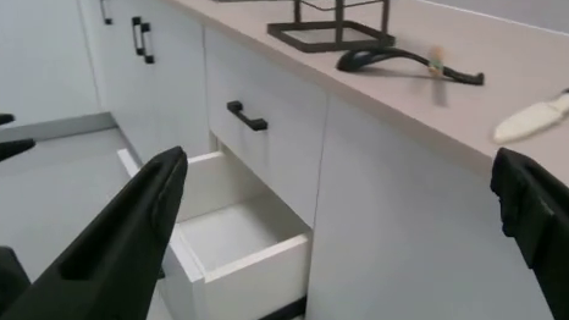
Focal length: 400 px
The z-distance from the camera to the spot at (x=329, y=213) is 513mm.
The z-distance from the camera to the spot at (x=78, y=5) is 1704mm.
The z-distance from the camera to the spot at (x=143, y=40) is 1092mm.
